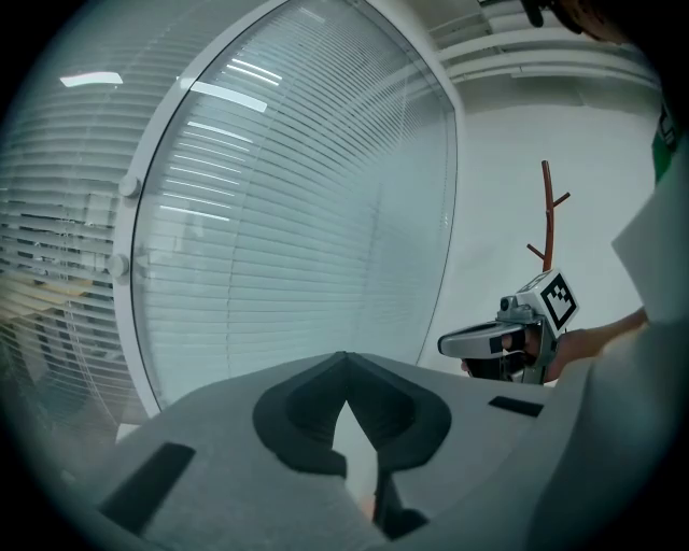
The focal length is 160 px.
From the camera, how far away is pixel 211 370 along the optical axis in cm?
24.1

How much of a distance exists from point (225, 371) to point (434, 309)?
94.8 centimetres

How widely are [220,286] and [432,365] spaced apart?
3.474 ft

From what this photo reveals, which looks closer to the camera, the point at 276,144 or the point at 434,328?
the point at 276,144

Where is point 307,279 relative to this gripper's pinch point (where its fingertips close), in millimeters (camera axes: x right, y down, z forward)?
(-87, -42, 234)

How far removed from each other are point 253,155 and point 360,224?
11.03 inches

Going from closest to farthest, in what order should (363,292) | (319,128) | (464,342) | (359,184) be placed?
(464,342), (319,128), (359,184), (363,292)

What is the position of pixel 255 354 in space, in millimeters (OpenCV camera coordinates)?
(-186, 170, 298)

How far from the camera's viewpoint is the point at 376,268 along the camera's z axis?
47.7 cm

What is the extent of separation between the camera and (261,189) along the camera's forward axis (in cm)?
25.2

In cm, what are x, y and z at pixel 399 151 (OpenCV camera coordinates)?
(18.7, -41.3, 45.3)

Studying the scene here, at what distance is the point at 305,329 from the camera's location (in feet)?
1.196

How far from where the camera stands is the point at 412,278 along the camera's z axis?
627 millimetres

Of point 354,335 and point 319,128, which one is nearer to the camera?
point 319,128

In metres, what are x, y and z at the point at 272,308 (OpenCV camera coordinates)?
(-0.143, 0.069, 0.308)

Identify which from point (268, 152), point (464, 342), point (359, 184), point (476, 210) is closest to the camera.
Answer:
point (464, 342)

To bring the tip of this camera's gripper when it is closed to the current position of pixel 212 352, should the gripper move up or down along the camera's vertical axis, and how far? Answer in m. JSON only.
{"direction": "down", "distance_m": 0.096}

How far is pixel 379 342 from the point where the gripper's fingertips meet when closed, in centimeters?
51.7

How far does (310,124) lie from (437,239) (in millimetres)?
714

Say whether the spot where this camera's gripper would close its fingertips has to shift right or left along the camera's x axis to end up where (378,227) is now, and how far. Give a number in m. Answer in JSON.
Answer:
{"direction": "right", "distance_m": 0.090}

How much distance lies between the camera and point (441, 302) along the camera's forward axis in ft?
2.672

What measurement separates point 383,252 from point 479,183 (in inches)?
31.66

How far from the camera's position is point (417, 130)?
502mm

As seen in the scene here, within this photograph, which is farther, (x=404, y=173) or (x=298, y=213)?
(x=404, y=173)

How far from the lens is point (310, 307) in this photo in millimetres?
363

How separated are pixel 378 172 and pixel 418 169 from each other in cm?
25.7

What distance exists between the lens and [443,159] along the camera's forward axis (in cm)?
67.2
